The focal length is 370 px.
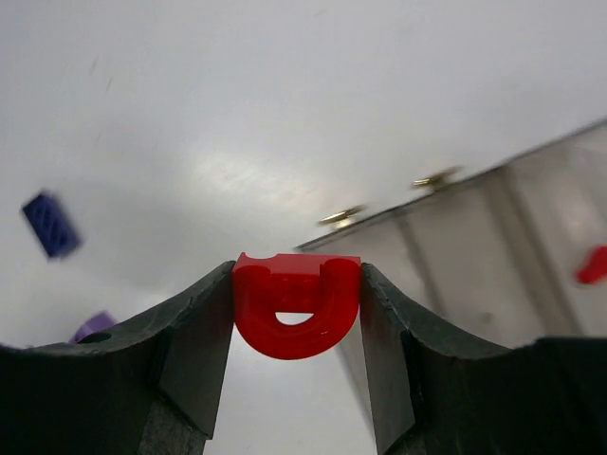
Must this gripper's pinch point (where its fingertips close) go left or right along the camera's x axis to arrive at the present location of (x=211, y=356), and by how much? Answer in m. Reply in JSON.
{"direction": "left", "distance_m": 0.017}

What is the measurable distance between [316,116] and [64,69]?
0.269 metres

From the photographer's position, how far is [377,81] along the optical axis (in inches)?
13.14

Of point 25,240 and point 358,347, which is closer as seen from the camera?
point 358,347

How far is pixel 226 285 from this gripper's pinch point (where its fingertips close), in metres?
0.038

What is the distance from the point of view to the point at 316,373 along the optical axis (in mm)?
329

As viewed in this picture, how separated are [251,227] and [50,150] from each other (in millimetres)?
229

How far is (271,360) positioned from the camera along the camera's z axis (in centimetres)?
33.5

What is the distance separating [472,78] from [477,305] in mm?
196

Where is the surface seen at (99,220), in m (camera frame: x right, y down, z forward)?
(-0.210, -0.005, 0.366)

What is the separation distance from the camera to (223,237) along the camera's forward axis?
13.66 inches

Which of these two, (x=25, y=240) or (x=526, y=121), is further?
(x=25, y=240)

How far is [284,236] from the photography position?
1.112 feet

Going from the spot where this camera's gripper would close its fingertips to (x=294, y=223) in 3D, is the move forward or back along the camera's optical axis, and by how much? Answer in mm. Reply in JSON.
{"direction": "forward", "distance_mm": 189}

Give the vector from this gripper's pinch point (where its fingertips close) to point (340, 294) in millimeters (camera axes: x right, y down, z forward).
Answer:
(16, 5, -19)

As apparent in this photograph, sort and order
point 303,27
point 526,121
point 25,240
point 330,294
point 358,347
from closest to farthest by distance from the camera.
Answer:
point 358,347, point 330,294, point 526,121, point 303,27, point 25,240

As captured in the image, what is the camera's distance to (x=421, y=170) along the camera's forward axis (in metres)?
0.324

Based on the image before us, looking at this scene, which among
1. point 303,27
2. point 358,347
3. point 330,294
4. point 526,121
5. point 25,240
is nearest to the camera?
point 358,347

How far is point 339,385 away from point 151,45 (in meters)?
0.371

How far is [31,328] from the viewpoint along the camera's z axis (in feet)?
1.217

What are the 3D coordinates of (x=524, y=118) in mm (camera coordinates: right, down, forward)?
(182, -92, 314)

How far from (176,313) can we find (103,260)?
0.320m

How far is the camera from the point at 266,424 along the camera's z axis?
1.092 feet

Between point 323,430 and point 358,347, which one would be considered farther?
point 323,430

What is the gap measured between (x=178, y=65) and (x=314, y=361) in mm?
309

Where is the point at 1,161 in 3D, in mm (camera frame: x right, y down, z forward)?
(-324, -67, 386)

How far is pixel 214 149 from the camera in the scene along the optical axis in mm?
353
